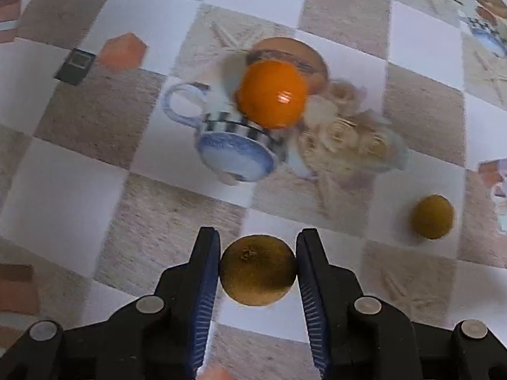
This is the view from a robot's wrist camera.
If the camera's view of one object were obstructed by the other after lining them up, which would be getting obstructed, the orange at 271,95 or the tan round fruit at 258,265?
the orange
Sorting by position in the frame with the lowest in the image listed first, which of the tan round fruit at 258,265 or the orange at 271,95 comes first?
the tan round fruit
